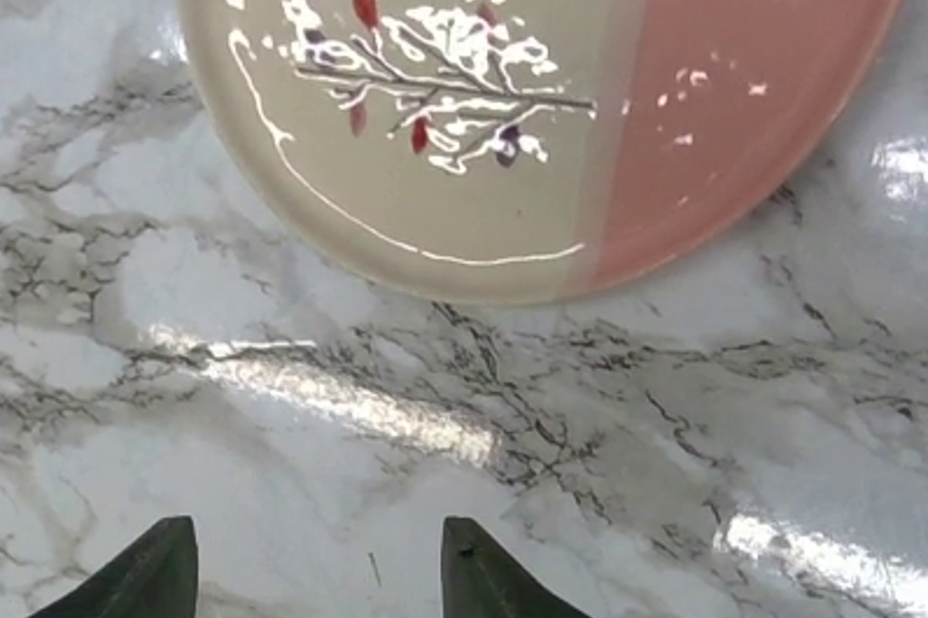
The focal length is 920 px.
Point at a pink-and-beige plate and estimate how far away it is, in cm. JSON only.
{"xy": [511, 75], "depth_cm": 26.1}
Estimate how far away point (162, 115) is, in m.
0.325
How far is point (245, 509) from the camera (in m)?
0.350
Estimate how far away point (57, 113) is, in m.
0.344
